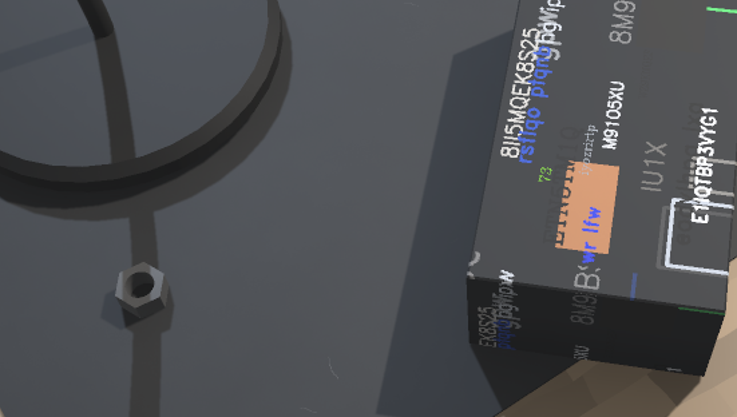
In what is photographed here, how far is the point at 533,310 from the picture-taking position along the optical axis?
48.5cm

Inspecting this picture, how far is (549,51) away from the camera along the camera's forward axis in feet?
1.725

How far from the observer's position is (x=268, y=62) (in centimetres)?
59.1

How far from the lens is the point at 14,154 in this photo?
0.571 m

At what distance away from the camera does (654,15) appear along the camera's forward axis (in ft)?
1.742

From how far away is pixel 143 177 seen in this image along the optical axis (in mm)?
568

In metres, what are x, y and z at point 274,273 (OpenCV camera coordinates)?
(-0.040, 0.028, 0.547)

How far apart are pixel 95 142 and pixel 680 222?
259 millimetres

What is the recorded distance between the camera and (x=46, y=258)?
22.11 inches

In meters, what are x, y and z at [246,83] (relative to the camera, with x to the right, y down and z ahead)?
(-0.055, -0.057, 0.581)

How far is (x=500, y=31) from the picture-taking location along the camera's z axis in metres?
0.607

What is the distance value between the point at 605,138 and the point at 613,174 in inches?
0.68
